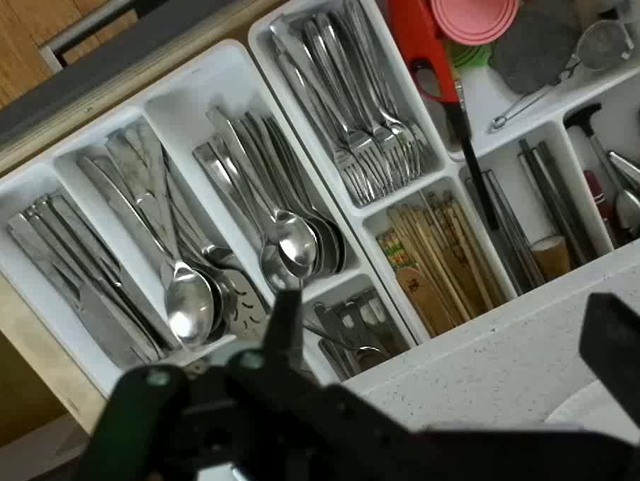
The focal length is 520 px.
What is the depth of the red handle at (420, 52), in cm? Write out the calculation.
Real size ≈ 4.0 cm
Opposite edges: (403, 60), (442, 44)
Size in the image = √((442 - 403)² + (60 - 44)²) = 42 px
Depth = focal length × real size / size in the image = 520 × 4.0 / 42 = 49.5 cm
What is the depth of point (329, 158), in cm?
56.7
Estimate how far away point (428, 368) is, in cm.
49.9
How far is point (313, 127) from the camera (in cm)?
55.8
